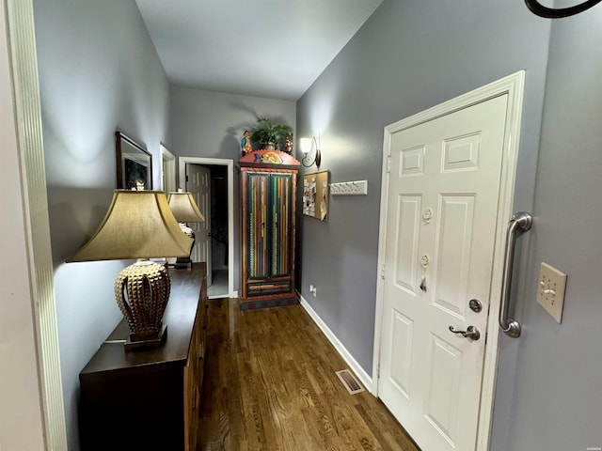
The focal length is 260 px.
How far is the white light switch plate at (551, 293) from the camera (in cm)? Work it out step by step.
Edges: (541, 262), (560, 323)
Actual size ≈ 21.3 cm
Apparent size = √((560 − 541)² + (323 − 262)²) = 64 px
Distance = focal length × actual size / apparent size = 260 × 21.3 / 64 = 86.5 cm
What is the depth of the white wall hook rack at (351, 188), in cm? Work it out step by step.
Edges: (329, 187), (367, 187)
Actual size ≈ 33.2 cm
Apparent size = 367 − 329 = 38 px
Distance = focal length × actual size / apparent size = 260 × 33.2 / 38 = 227.2 cm
